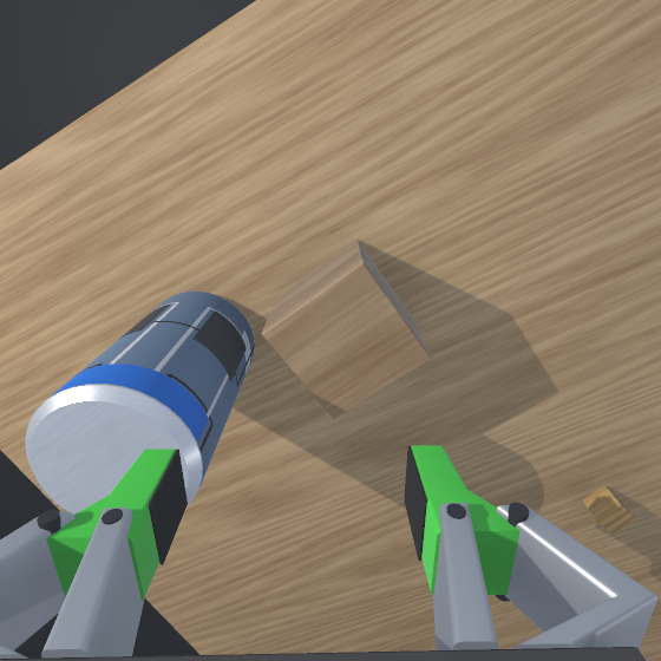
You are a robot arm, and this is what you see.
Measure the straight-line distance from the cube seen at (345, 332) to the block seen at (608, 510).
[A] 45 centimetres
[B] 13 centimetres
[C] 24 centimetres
C
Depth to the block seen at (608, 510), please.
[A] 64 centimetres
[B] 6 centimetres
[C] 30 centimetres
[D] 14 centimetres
C
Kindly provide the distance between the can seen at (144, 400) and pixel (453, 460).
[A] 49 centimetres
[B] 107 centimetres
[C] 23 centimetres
C
